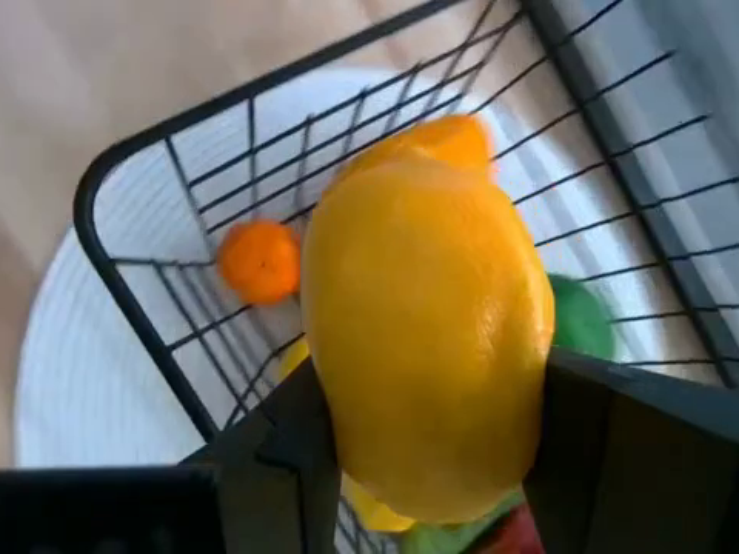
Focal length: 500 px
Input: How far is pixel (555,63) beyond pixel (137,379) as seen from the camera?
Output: Approx. 81 mm.
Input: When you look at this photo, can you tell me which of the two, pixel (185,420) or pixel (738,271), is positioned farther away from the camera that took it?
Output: Pixel (738,271).
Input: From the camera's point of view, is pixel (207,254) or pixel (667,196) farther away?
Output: Pixel (667,196).
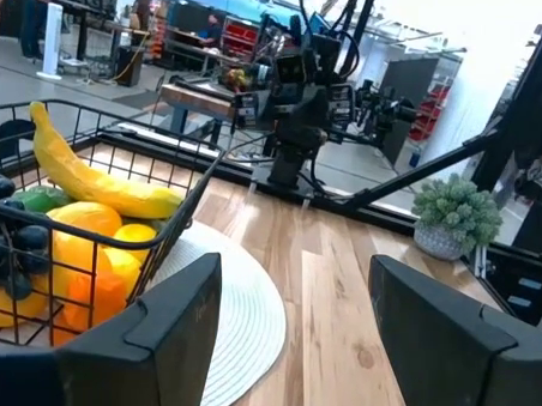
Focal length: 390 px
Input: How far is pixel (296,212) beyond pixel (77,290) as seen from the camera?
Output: Approx. 423 mm.
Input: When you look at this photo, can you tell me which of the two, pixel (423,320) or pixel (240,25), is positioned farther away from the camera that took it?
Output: Pixel (240,25).
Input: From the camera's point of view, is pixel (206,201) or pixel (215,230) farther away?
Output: Pixel (206,201).
